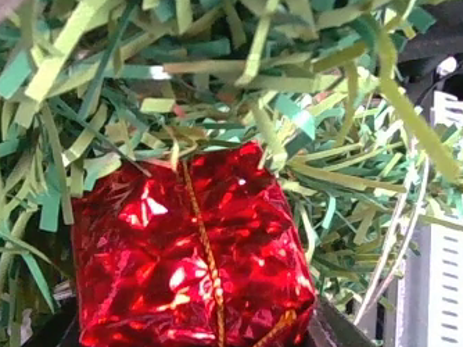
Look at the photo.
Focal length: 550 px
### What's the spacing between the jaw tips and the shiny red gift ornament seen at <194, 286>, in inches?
0.7 in

